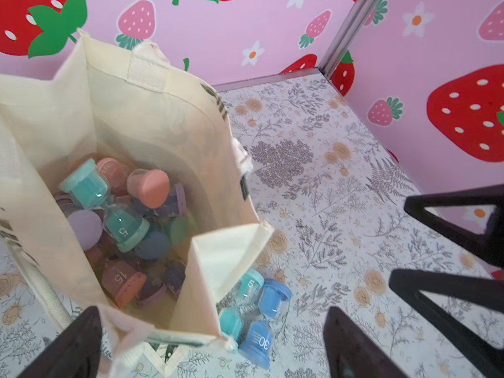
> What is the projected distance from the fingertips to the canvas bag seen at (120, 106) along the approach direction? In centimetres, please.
24.4 centimetres along the approach axis.
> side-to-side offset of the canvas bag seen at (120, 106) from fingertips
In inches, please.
That's 4.3 inches left.
